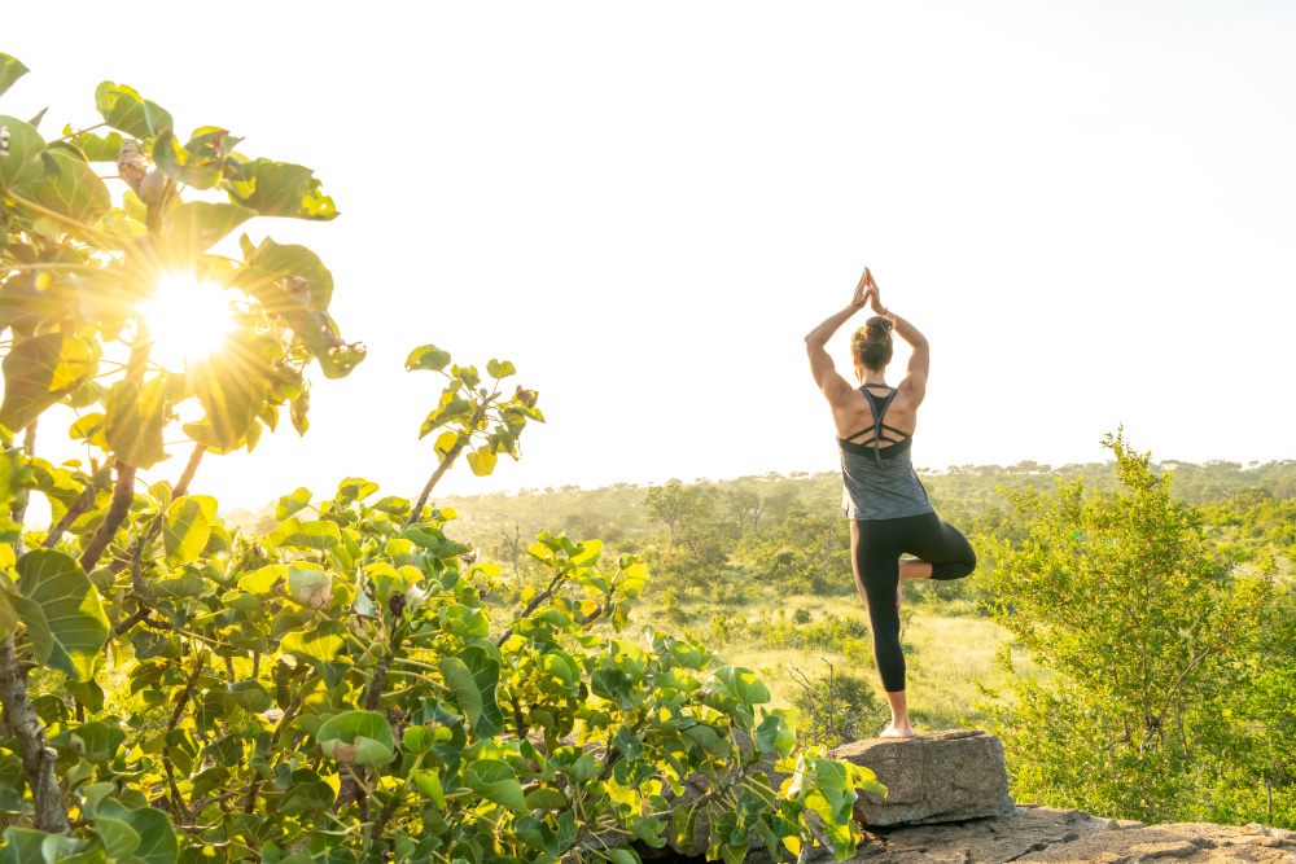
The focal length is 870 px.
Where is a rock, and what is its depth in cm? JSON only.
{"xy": [932, 779], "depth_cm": 351.9}
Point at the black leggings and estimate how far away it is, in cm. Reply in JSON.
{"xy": [887, 575], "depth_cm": 344.7}
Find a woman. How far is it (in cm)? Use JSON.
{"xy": [884, 481], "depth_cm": 345.8}
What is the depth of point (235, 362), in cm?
132.0
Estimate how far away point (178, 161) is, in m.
1.290
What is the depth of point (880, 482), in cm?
346.3
